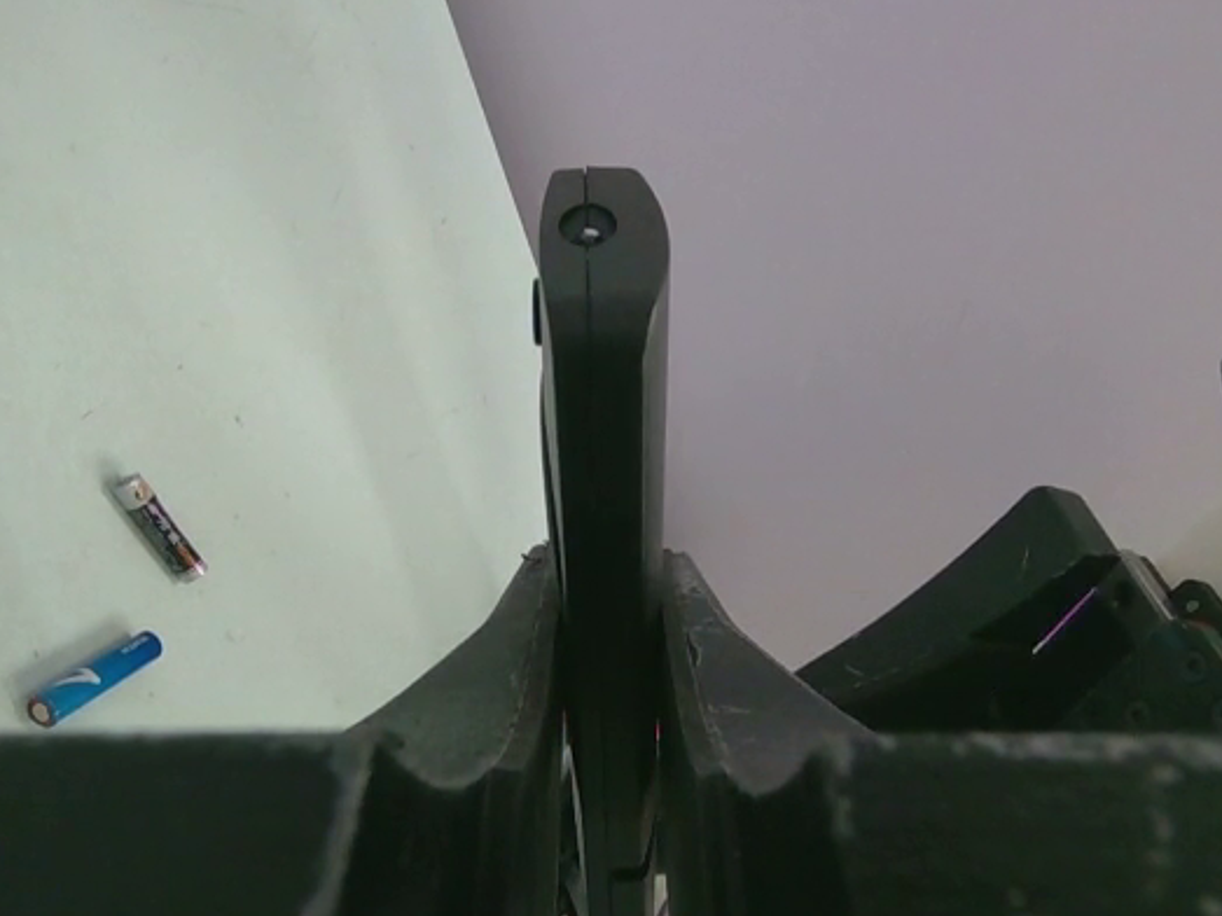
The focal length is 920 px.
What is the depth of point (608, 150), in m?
0.753
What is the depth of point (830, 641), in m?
0.806
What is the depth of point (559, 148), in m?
0.762
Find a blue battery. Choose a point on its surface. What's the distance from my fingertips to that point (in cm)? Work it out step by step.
Where the fingertips would meet: at (613, 541), depth ≈ 14.9 cm
Blue battery: at (59, 699), depth ≈ 26.3 cm
Ahead = object depth − fingertip depth = 26.3 − 14.9 = 11.4 cm
Right of the fingertips ≈ -16.3 cm
Down from the fingertips ≈ 6.0 cm
Distance = √(ahead² + right² + down²) = √(11.4² + (-16.3)² + 6.0²) = 20.8 cm
